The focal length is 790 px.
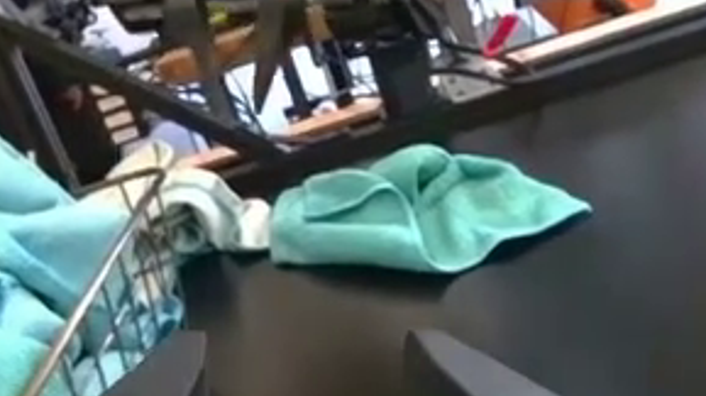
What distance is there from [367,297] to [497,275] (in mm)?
81

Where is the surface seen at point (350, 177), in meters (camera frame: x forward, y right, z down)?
(0.584, -0.004, -0.015)

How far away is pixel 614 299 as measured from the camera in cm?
42.4

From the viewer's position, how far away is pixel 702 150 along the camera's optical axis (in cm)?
55.9

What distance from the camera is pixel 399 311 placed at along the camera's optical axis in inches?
18.66

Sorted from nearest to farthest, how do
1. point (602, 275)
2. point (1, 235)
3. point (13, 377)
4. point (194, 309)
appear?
point (13, 377), point (1, 235), point (602, 275), point (194, 309)

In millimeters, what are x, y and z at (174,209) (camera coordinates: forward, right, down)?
(591, -136, 8)

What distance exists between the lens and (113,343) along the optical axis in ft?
1.17

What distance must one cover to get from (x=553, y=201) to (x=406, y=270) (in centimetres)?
10.3

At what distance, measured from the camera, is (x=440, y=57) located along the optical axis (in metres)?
0.77

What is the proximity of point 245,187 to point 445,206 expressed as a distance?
281 millimetres

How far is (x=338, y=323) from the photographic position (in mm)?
483

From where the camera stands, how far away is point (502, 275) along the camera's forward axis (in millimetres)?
480

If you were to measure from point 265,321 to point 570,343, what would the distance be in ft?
0.66

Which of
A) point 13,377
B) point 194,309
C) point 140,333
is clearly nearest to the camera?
point 13,377

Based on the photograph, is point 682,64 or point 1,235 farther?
point 682,64

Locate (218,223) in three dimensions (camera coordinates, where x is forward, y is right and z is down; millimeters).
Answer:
(612, -106, 20)

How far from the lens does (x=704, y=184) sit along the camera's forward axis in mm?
510

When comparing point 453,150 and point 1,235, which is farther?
point 453,150

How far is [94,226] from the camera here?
1.233 feet

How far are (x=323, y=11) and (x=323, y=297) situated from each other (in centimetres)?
21.3

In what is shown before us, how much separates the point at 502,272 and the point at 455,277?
0.03 meters

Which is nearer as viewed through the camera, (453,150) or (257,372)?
(257,372)
